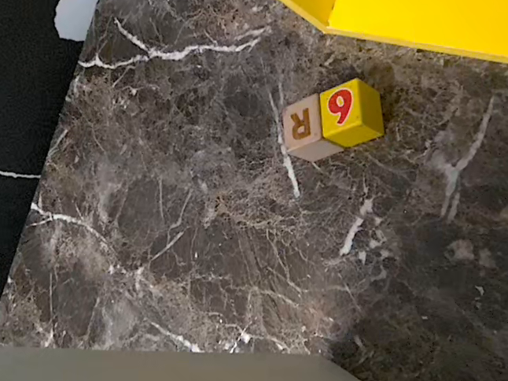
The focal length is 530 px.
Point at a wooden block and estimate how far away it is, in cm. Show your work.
Location: (348, 105)
Endpoints: (321, 117), (380, 108)
Size in the image = √((380 - 321)² + (117 - 108)²) = 60 px
Real size ≈ 3.7 cm
Depth = focal length · real size / size in the image = 530 · 3.7 / 60 = 32.7 cm
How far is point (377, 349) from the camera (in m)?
0.316
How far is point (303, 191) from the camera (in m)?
0.372
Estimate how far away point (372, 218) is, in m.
0.334
